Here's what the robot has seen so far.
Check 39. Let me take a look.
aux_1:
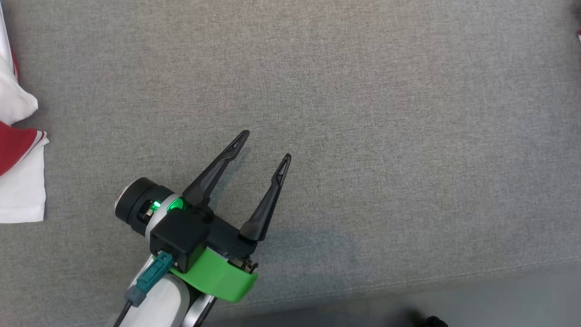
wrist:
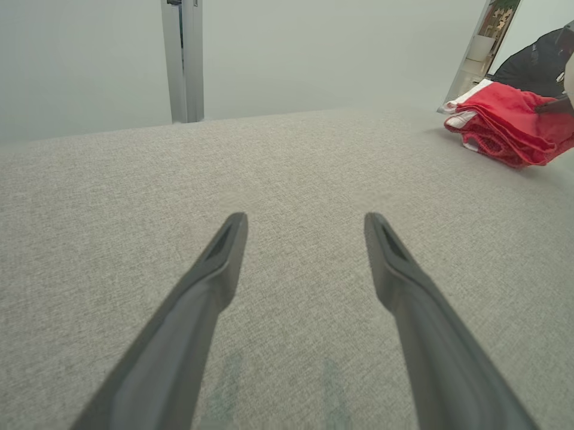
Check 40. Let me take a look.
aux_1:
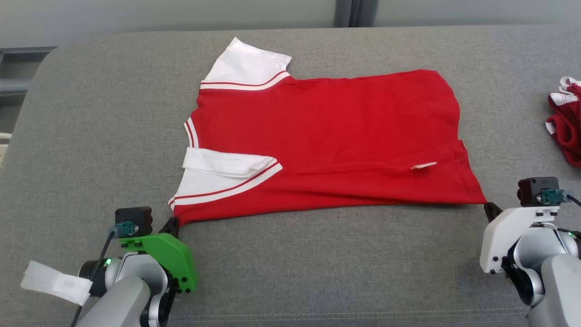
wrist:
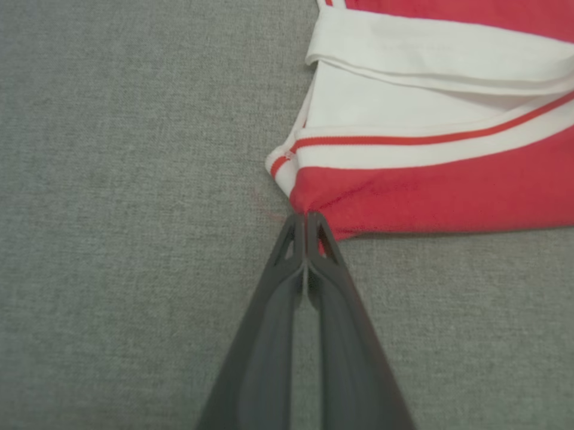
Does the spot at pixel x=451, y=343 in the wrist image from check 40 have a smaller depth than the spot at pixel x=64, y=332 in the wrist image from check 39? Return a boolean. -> true
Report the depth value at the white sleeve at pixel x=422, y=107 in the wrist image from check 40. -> 13.3 cm
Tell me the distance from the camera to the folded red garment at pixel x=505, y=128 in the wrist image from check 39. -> 38.7 cm
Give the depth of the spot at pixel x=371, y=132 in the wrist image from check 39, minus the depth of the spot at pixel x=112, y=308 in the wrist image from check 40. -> 29.9 cm
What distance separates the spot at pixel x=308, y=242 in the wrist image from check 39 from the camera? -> 20.9 cm
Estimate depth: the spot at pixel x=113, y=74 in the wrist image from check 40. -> 14.0 cm
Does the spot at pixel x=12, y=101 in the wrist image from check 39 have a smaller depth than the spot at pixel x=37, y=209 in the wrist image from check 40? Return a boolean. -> false
